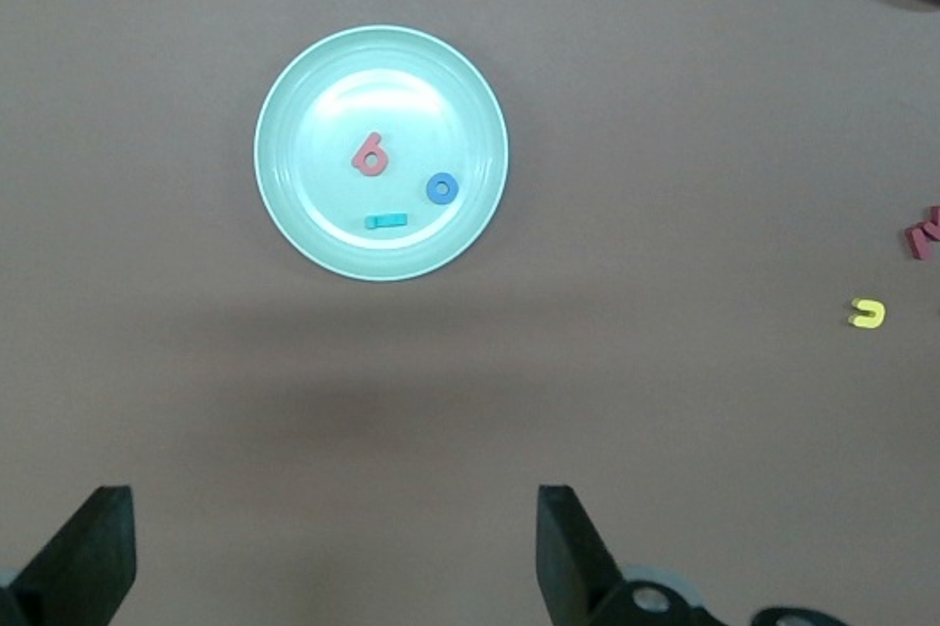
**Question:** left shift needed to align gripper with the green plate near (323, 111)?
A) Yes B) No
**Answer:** A

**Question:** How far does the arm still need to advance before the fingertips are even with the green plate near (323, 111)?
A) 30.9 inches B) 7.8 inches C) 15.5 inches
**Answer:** C

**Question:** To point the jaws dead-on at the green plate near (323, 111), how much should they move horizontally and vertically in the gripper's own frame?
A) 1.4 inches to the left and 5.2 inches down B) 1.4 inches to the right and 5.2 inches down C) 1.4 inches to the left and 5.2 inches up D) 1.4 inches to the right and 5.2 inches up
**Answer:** C

